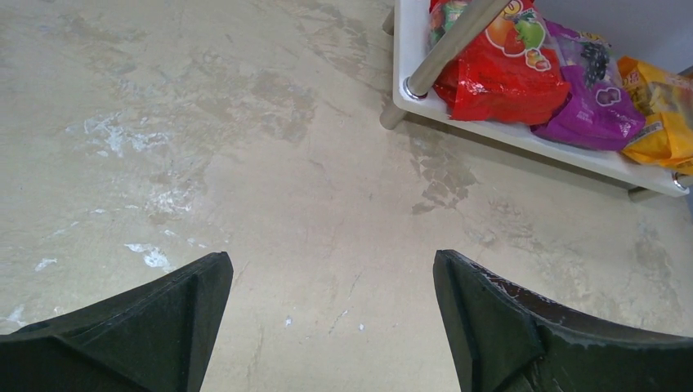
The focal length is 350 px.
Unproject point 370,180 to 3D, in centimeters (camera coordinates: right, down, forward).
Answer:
(2.1, -2.2, 39.8)

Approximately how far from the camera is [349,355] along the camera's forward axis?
0.32 meters

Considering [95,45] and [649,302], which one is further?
[649,302]

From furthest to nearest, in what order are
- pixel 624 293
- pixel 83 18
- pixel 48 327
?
pixel 624 293, pixel 83 18, pixel 48 327

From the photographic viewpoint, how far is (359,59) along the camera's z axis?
1.499ft

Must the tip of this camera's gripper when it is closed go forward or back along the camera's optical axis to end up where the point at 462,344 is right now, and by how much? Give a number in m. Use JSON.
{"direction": "back", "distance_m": 0.033}

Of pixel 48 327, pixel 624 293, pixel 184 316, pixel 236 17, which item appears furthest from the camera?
pixel 624 293

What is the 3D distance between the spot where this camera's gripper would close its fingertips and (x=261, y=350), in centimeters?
19.4

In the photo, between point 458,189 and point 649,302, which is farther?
point 649,302

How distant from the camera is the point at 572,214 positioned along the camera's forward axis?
508mm

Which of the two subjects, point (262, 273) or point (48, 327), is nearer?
point (48, 327)

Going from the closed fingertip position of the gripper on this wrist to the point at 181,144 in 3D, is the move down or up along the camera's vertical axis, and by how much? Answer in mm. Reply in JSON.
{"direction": "up", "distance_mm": 77}

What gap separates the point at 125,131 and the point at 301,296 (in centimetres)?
22.0

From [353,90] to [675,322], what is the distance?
571mm

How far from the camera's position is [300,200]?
358 mm

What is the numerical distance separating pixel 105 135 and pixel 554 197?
1.814 ft

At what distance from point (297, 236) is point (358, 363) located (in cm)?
13.1

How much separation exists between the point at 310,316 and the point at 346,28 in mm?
368

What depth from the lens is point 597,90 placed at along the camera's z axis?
16.82 inches

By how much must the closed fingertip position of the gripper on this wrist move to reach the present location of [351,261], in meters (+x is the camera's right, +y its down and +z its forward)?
(0.008, 0.038, 0.207)

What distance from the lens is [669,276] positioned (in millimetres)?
542

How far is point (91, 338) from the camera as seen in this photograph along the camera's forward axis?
0.223 feet

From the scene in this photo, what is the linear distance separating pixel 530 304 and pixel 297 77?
0.38 metres

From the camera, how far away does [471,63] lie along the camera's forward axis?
33.8cm

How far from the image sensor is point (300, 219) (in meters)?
0.35

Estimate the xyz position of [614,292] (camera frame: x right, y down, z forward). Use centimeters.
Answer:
(36.7, 13.0, 48.4)

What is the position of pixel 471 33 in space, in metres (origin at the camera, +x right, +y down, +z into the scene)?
(0.102, -0.143, 0.299)
